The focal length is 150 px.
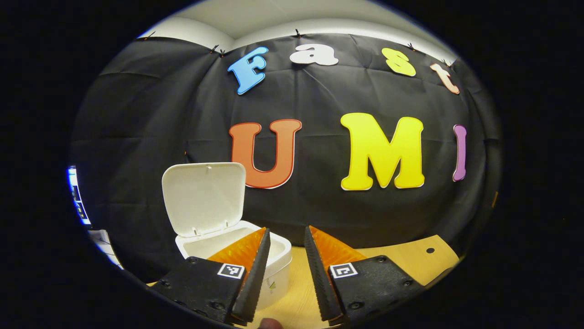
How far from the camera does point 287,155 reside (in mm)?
522

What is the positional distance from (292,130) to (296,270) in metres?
0.592

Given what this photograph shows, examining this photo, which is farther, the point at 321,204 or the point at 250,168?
the point at 250,168

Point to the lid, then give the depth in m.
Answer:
[204,197], 0.263 m

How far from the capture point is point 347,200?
1.515 feet

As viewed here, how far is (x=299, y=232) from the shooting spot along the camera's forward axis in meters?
0.518

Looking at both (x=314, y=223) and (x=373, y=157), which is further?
(x=314, y=223)

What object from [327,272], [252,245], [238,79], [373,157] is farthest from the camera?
[238,79]

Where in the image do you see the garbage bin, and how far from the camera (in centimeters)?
(278, 267), 20.4 centimeters

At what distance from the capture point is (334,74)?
0.462 meters

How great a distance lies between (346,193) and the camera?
1.516ft

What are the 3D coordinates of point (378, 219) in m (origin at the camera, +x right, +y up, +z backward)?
(0.322, -0.215, -0.439)

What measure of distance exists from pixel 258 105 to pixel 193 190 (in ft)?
1.579

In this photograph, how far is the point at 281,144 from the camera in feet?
1.736

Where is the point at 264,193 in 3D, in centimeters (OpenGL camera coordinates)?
(-10.5, -11.3, -54.3)

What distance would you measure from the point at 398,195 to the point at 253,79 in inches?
32.83

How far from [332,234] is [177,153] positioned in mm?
817

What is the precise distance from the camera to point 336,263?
7.4 centimetres

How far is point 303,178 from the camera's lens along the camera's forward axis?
0.505 m
